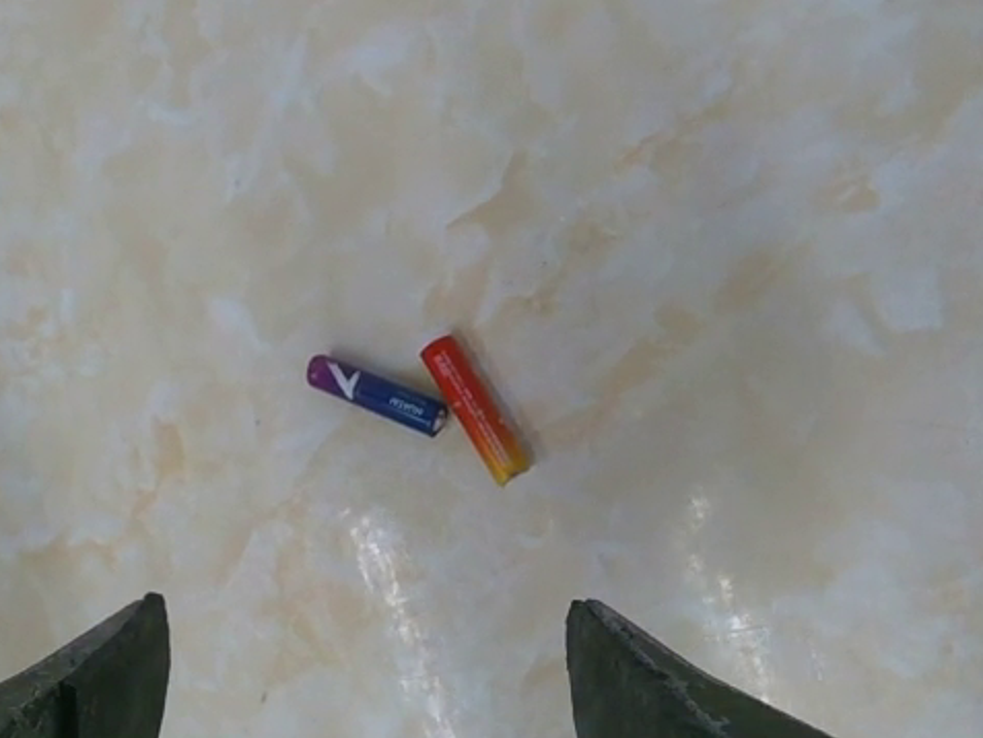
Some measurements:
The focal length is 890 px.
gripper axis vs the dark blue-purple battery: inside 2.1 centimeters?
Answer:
No
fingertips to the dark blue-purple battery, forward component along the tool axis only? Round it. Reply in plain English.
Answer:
11 centimeters more.
